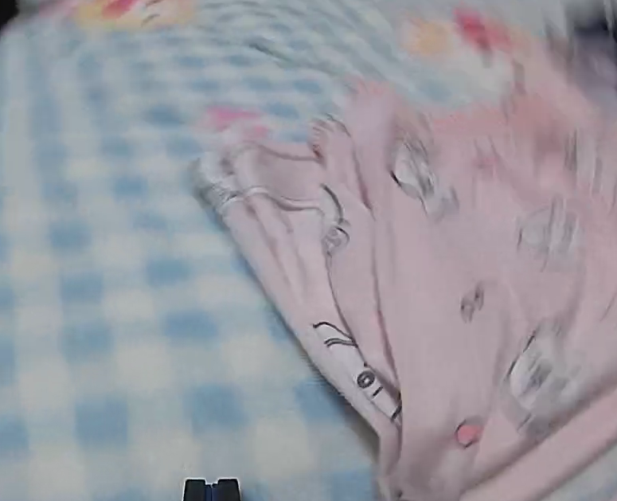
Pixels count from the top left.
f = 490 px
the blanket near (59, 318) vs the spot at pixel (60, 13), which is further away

the spot at pixel (60, 13)

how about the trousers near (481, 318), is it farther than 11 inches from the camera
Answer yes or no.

no

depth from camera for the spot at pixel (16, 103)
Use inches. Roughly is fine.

~9 inches

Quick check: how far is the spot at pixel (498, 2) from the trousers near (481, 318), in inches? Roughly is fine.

~21 inches

